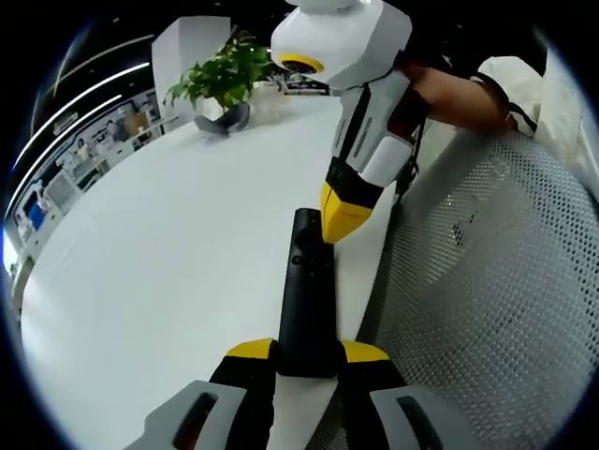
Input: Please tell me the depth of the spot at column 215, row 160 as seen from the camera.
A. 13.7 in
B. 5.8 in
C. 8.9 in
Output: A
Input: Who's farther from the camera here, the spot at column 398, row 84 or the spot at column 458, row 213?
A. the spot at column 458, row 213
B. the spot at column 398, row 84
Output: A
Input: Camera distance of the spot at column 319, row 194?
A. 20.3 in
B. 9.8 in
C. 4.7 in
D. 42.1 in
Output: B
